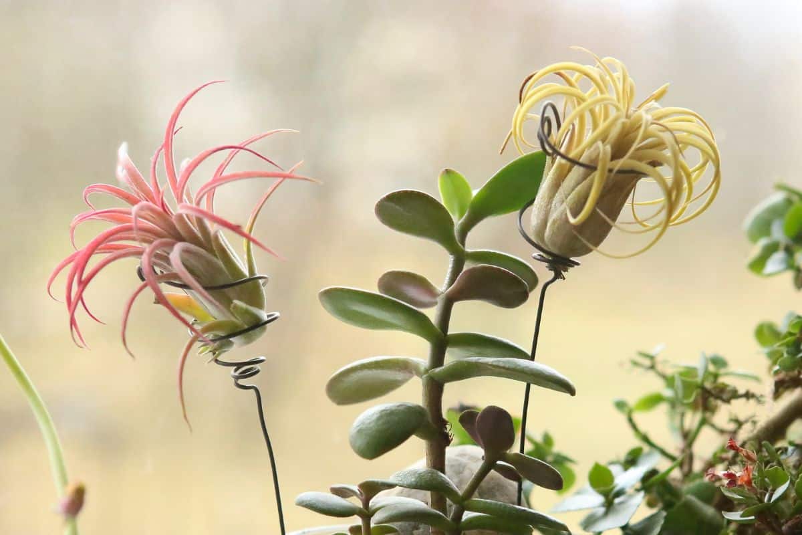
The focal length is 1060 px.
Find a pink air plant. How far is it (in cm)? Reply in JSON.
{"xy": [177, 245], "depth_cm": 33.3}
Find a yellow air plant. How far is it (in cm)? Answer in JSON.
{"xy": [611, 156], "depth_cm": 35.3}
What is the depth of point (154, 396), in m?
0.502
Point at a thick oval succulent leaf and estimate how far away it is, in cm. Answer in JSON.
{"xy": [504, 371], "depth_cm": 34.1}
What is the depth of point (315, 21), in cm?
51.7
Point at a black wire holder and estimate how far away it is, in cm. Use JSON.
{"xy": [544, 256], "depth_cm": 36.4}
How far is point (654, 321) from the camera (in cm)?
60.2
